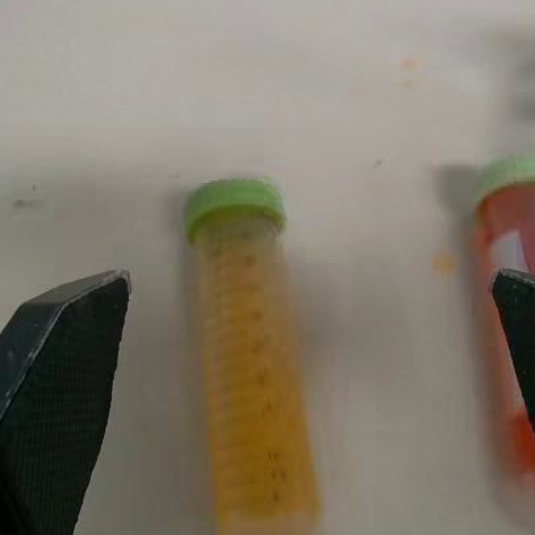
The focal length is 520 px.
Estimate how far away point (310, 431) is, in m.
0.151
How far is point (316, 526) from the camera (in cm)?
13.7
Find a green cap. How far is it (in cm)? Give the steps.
Pixel: (235, 201)
Opposite edges: (185, 213), (282, 200)
Size in the image = sqrt((282 - 185)**2 + (213 - 200)**2) = 98 px
True size ~ 3.1 cm
Depth = focal length * true size / size in the image = 520 * 3.1 / 98 = 16.4 cm
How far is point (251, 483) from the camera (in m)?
0.128
